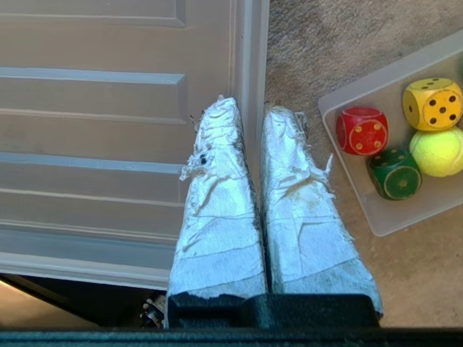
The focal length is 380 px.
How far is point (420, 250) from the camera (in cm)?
54.1
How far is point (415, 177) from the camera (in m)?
0.449
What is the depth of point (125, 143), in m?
0.262
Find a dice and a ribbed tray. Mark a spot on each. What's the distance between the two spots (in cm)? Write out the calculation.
Dice: at (432, 103), depth ~ 42.0 cm
Ribbed tray: at (15, 99), depth ~ 26.1 cm
Offset in the image plane ~ 37.9 cm
Depth offset = 42.0 - 26.1 = 15.9 cm
Distance = sqrt(offset in the image plane**2 + depth offset**2) = sqrt(37.9**2 + 15.9**2) = 41.1 cm
